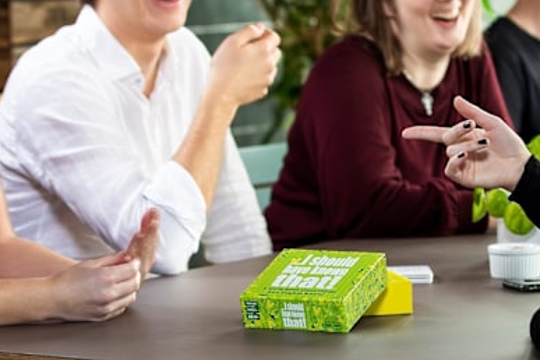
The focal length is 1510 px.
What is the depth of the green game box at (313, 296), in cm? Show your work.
Edges: (247, 287), (381, 293)
Actual span ≈ 17.3 cm
Span in the image = √((381 - 247)² + (293 - 287)²) = 134 px
Distance from the camera = focal length · actual span / span in the image = 1510 · 17.3 / 134 = 194.9 cm
